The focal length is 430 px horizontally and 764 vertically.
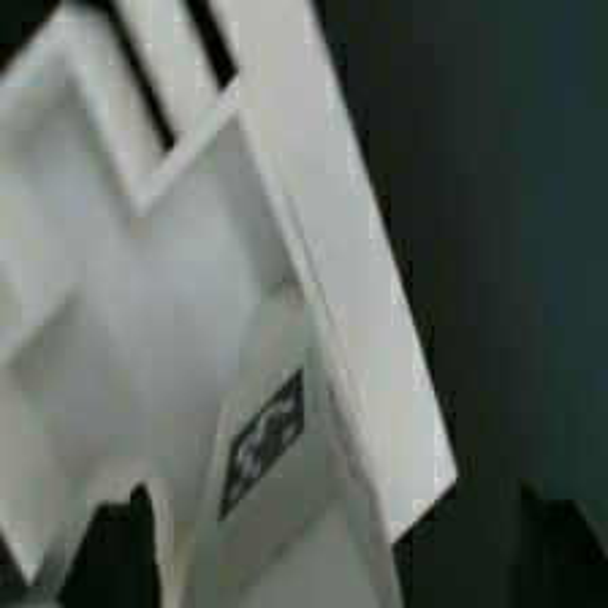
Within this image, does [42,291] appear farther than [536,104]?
No

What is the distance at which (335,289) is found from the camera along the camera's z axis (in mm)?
125

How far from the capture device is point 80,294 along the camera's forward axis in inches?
5.72

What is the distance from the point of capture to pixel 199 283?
148 millimetres

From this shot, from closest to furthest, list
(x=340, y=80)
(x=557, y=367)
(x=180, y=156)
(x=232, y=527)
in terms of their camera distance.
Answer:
(x=232, y=527) → (x=180, y=156) → (x=340, y=80) → (x=557, y=367)

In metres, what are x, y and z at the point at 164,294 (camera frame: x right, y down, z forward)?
(-0.050, -0.001, 0.148)

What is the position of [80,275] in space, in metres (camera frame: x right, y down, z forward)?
(-0.077, -0.004, 0.144)

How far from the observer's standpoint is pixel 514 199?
6.05 inches

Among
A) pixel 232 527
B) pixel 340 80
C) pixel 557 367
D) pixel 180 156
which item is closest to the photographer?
pixel 232 527

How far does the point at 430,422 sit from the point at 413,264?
0.04 metres

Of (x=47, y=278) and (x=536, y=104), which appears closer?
(x=47, y=278)

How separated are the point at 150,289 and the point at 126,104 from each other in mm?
36

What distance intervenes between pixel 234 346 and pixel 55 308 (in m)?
0.06

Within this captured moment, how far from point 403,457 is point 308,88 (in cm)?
7.0

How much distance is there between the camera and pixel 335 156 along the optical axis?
11.9 centimetres

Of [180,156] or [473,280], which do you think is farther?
[473,280]

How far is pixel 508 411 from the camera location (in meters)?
0.17

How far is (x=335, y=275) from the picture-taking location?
0.12m

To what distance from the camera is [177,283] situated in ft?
0.48

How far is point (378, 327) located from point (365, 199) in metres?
0.02

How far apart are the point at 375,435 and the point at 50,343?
4.37 inches

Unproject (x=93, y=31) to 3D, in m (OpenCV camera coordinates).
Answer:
(-0.062, -0.043, 0.124)

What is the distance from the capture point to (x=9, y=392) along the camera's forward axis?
14.4 cm
